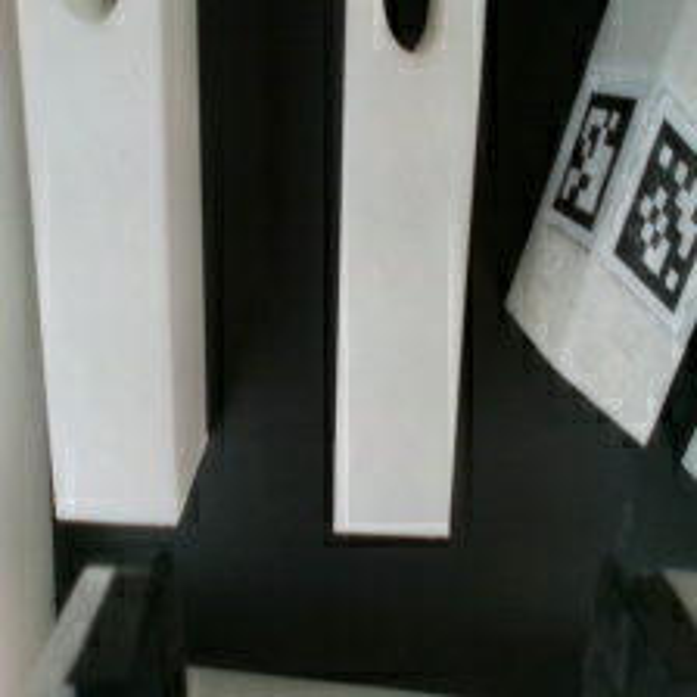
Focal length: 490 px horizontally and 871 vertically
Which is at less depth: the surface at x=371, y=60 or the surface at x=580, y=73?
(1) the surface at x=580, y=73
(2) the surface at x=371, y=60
2
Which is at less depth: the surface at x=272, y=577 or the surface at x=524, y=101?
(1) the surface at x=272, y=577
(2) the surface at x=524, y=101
2
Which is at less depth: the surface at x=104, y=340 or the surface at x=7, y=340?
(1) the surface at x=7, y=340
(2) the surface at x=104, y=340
2
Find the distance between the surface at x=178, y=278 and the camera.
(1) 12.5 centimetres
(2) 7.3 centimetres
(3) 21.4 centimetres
1
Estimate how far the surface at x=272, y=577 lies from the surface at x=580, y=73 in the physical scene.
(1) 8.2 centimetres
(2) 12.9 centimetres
2
